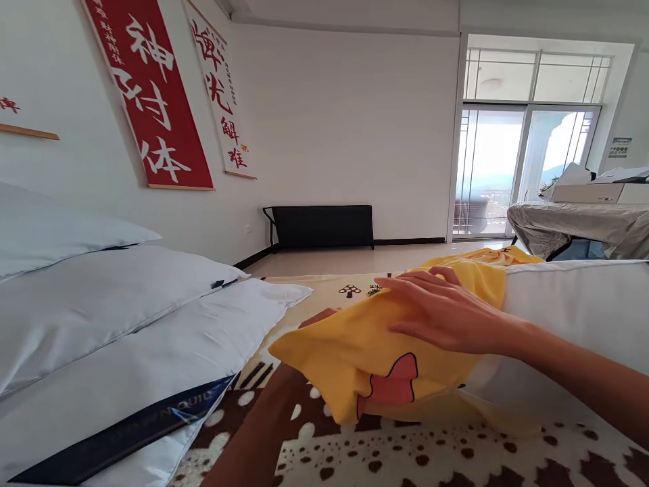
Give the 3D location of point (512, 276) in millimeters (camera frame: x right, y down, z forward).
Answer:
(264, 63, 250)

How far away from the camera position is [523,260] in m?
0.666

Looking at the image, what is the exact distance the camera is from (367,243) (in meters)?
2.496

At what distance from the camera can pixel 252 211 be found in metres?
2.373

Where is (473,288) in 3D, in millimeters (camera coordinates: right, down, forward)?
(196, 81, 250)

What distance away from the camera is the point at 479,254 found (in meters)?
0.726

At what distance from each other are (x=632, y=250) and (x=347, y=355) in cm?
133.4

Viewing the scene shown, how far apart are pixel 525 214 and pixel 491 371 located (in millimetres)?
1550

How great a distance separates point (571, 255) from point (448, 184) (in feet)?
5.159

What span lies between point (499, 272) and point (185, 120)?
2.022m

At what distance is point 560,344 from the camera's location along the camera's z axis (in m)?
0.142

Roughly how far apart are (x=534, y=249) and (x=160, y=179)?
8.646ft

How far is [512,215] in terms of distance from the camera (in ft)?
4.358

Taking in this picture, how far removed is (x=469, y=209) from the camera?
263.0cm

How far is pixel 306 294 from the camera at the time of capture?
0.903 m

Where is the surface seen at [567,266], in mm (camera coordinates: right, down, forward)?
(348, 45, 232)

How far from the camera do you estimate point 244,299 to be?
28.73 inches

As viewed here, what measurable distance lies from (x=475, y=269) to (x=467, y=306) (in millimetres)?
130
